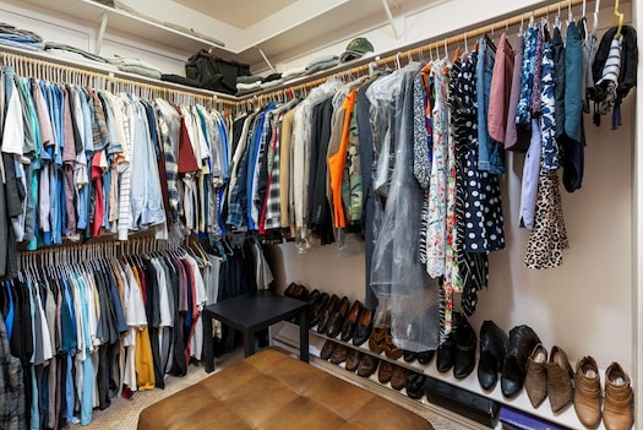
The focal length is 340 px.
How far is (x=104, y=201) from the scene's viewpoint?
5.48 feet

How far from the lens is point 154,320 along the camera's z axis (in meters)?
1.95

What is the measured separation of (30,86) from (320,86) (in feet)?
4.64

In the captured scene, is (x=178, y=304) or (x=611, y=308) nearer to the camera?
(x=611, y=308)

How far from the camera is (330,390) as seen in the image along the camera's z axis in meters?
1.24

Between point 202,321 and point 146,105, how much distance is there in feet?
4.37

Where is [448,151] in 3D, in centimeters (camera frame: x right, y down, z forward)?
(51, -26, 142)

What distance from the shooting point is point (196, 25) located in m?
2.61

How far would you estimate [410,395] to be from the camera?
71.9 inches

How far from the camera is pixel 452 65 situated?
1.43 metres

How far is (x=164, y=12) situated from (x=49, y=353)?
2291 millimetres

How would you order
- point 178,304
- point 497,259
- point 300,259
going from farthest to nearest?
point 300,259
point 178,304
point 497,259

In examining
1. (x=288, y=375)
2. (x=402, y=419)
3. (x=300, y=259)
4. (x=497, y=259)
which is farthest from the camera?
(x=300, y=259)

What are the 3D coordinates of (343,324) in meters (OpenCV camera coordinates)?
(0.13, 0.68, 2.16)

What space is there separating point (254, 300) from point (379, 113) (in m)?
1.38

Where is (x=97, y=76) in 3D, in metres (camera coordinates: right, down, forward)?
(-1.24, -0.76, 1.81)

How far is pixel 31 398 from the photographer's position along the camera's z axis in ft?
4.96

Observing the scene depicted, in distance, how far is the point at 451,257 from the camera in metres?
1.39

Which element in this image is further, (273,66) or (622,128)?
(273,66)

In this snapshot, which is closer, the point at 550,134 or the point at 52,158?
the point at 550,134

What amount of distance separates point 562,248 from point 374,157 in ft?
2.74

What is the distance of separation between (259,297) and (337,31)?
1846mm

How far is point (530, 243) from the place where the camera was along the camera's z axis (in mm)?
1321
